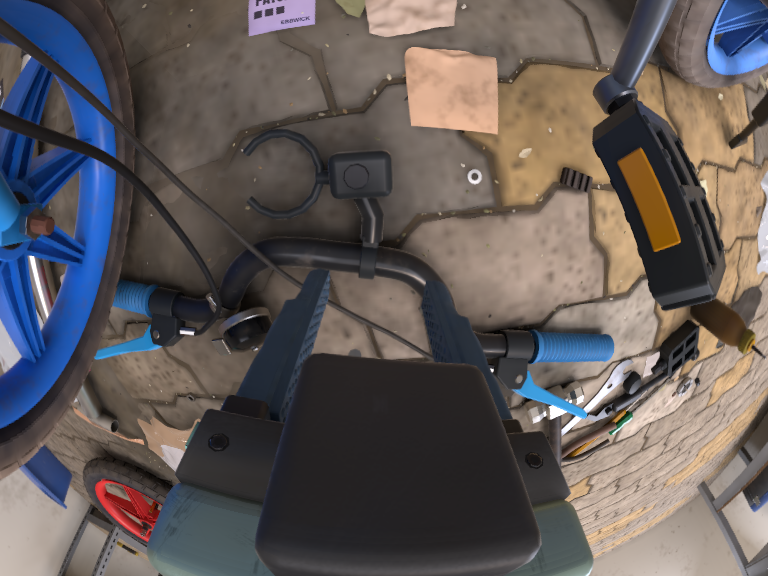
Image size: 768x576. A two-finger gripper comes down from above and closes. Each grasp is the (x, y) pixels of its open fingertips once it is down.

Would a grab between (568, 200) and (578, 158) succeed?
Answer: Yes

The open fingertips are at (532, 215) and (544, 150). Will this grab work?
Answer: No

